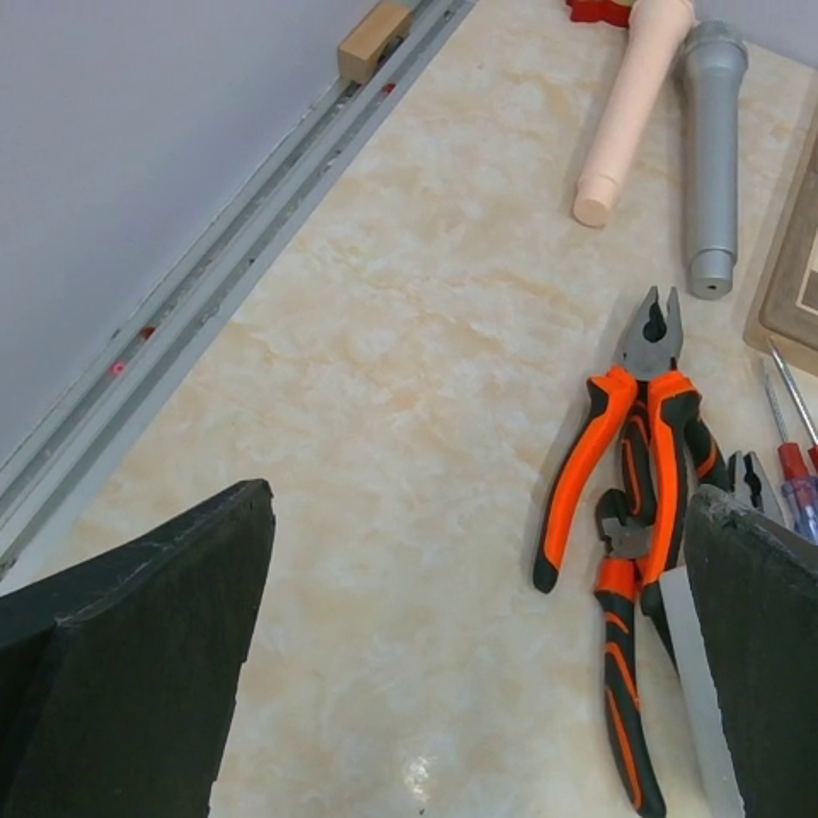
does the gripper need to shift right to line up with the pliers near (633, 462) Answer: yes
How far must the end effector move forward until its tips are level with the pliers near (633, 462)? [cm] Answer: ~15.0 cm
